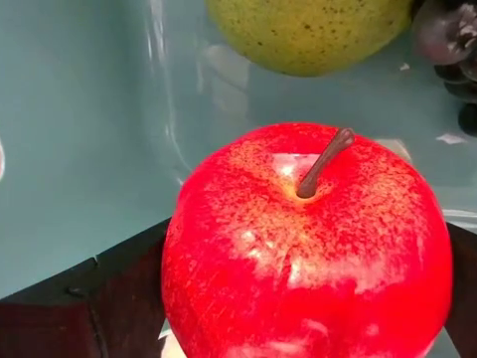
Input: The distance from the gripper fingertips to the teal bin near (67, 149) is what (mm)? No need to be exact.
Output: approximately 100 millimetres
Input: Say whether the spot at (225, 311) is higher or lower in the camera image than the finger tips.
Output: lower
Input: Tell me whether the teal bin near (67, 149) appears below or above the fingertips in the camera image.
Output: above
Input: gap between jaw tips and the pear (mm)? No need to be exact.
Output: approximately 63 millimetres
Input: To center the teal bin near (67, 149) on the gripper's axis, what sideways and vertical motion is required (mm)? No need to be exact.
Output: left: 93 millimetres; up: 20 millimetres
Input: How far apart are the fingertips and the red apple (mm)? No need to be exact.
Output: approximately 40 millimetres
